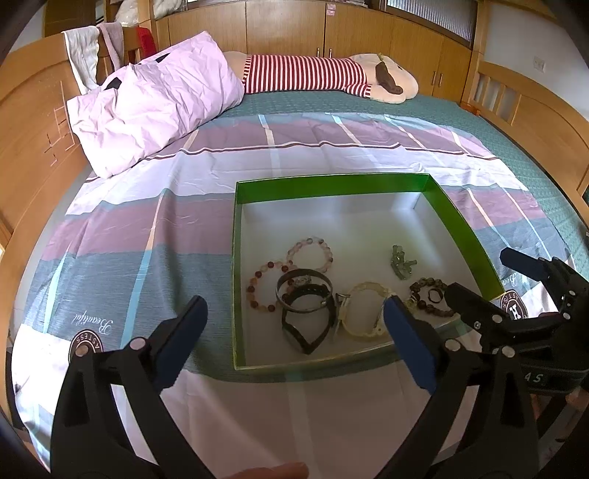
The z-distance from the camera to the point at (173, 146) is 0.48 meters.
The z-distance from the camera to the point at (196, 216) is 0.32 meters.
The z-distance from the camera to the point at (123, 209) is 0.34 meters.
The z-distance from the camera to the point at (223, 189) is 0.36 meters.
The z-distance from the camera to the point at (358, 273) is 0.26 meters.
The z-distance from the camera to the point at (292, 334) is 0.21 meters.
